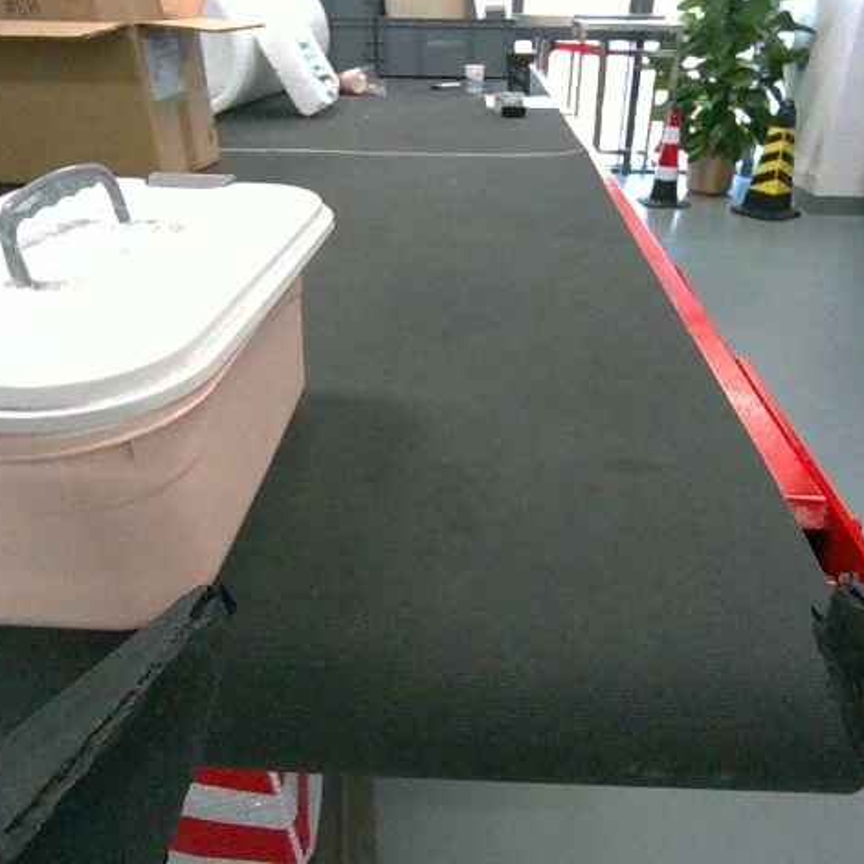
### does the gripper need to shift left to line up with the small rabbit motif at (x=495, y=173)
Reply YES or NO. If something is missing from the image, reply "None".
None

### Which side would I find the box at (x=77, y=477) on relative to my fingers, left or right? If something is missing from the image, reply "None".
Left, judging by the image.

